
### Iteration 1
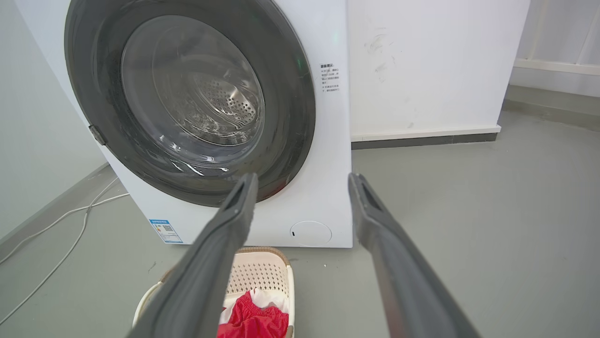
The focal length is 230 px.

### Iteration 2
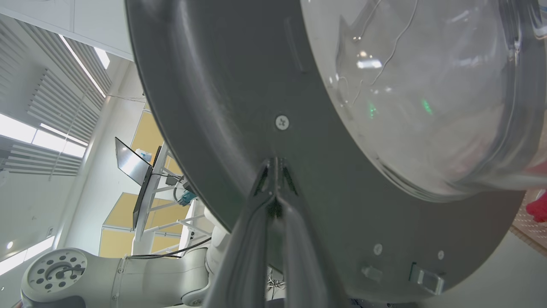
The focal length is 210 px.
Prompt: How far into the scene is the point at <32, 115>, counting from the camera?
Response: around 2.469 m

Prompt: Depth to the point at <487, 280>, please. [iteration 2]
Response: around 0.428 m

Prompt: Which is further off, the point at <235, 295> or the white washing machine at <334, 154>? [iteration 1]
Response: the point at <235, 295>

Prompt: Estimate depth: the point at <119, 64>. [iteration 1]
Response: around 0.445 m

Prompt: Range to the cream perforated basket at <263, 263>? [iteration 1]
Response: around 0.566 m

